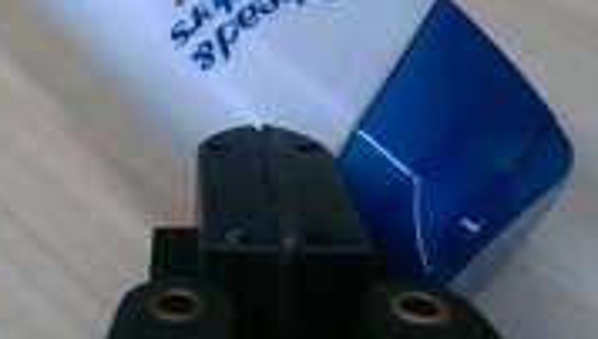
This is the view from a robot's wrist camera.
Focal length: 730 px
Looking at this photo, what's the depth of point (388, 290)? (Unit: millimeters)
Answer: 76 millimetres
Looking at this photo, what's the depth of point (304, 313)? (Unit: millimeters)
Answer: 76 millimetres
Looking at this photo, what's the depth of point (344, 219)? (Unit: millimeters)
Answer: 81 millimetres
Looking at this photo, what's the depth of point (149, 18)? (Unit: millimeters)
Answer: 127 millimetres
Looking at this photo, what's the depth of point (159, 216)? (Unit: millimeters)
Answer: 142 millimetres
